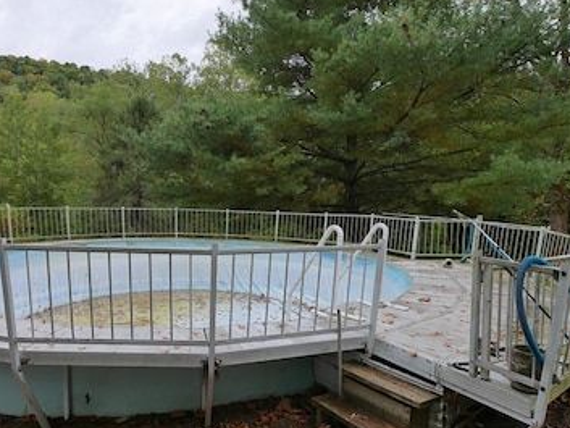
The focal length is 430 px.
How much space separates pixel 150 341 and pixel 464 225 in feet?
22.6

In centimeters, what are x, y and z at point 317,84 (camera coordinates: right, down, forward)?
(63, -272, 931)

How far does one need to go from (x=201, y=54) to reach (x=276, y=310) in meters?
19.8

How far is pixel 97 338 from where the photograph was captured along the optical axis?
10.5 ft

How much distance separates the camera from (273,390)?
4019mm

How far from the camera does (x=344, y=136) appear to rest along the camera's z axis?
34.1 ft

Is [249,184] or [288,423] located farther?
[249,184]

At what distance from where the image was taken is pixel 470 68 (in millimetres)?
8647

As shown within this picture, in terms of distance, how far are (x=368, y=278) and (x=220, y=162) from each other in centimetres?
495

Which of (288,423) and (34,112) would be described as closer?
(288,423)

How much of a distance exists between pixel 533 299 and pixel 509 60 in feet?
26.8

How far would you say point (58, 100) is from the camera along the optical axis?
24821mm

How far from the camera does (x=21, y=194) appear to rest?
1676cm

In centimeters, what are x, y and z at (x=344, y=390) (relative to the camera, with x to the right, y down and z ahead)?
(50, 153, 373)

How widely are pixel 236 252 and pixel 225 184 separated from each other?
7.37 m

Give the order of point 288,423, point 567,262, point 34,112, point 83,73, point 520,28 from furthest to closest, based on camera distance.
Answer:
point 83,73 > point 34,112 > point 520,28 > point 288,423 > point 567,262

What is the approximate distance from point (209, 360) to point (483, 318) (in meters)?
1.98

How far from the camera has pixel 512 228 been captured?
6912mm

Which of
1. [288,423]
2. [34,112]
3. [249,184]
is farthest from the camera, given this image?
[34,112]

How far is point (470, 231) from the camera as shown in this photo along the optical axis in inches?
332

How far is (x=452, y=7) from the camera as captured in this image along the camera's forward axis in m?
10.4

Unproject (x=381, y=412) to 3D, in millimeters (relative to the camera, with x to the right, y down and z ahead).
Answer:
(749, 1578, 3428)

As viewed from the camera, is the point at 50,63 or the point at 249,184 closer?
the point at 249,184
